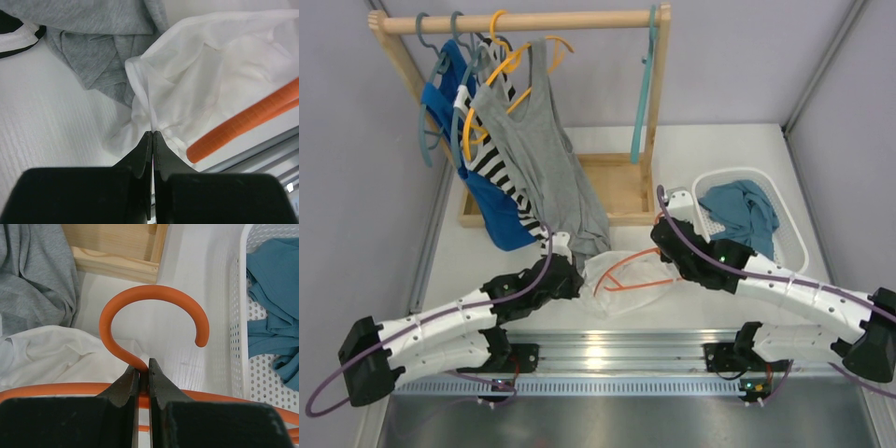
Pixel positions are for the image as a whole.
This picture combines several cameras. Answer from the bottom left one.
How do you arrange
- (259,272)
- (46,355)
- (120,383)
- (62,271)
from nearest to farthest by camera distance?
(120,383) < (46,355) < (62,271) < (259,272)

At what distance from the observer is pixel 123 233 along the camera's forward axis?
33.6 centimetres

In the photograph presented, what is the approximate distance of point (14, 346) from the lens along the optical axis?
10.69 inches

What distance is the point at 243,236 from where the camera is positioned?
25.4 centimetres

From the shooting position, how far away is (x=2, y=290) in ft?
0.829

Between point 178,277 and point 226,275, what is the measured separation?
0.090 m

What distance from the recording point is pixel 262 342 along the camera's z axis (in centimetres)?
31.2

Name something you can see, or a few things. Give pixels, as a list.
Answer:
- hanger (141, 292)

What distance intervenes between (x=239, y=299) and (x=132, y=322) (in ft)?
0.567

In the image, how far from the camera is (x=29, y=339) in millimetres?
264

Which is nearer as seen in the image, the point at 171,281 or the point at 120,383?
the point at 120,383

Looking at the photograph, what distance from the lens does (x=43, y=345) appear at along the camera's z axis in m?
0.266

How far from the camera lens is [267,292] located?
31.5 cm

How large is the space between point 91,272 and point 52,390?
23.9 cm

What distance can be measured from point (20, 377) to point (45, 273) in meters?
0.152

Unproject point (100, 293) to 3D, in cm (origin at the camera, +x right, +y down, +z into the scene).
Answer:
(-8.9, -8.0, 32.8)

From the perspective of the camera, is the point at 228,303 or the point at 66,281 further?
the point at 228,303

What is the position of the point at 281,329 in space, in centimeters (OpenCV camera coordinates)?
(23.0, -1.5, 31.6)
